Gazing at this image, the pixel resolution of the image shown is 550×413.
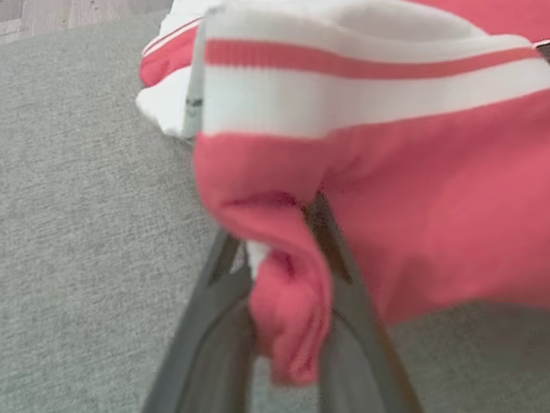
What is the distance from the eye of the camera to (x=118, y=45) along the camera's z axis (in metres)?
0.267

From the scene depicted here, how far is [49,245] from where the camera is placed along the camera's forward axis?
17.3cm

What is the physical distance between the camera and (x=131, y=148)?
0.661ft

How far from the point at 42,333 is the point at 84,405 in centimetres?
2.6

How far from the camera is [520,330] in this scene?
5.67 inches

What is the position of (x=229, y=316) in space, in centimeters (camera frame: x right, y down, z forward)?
(-0.6, 1.5, 7.6)

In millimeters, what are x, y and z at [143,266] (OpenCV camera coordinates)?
(-41, 18, 165)

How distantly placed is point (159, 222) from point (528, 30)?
0.587ft

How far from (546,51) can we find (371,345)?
0.193 m

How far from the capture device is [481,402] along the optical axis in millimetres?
133

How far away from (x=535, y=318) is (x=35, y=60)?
0.254m

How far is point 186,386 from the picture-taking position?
0.065 meters

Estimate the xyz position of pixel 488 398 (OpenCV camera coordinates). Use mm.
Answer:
(53, 47, 134)

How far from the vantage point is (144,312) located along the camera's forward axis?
155 mm

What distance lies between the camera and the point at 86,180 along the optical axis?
19.2 centimetres

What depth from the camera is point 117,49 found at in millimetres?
265
